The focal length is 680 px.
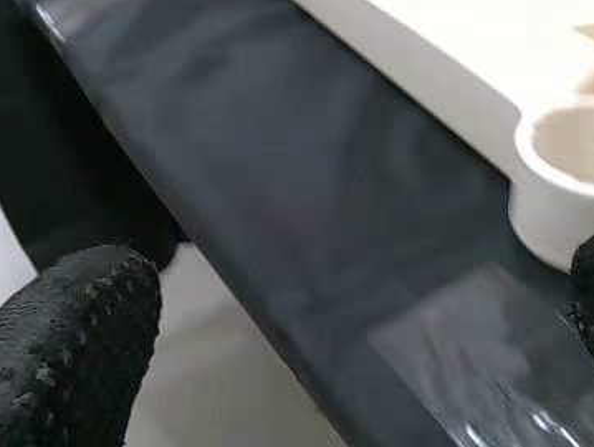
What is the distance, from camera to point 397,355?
0.193m

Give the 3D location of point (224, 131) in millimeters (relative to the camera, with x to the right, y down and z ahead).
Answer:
(-31, -39, 283)

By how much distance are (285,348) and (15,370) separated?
0.147 metres

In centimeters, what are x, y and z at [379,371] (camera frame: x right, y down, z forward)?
(2.3, 4.1, 19.0)

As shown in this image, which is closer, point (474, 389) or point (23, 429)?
point (23, 429)

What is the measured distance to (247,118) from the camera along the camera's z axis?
289 mm

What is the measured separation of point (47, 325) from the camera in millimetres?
74

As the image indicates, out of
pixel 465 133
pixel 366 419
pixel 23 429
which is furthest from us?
pixel 465 133

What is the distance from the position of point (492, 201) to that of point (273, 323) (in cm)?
8.8

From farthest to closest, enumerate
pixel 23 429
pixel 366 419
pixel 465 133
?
1. pixel 465 133
2. pixel 366 419
3. pixel 23 429

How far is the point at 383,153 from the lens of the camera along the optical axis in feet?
0.858

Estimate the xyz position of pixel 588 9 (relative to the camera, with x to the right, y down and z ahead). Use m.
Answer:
(0.142, -0.105, 0.321)

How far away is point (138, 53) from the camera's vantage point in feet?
1.119

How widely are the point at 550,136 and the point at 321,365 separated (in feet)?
0.335

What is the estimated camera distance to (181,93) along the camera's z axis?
1.016 feet

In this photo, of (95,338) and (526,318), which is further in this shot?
(526,318)

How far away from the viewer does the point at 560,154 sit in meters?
0.217

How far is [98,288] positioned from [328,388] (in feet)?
0.399

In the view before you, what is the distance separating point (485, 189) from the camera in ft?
0.785

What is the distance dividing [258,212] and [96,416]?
168mm

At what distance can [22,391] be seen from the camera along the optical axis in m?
0.066

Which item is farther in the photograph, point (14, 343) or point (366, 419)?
point (366, 419)

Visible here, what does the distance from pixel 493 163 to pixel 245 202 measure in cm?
9.4
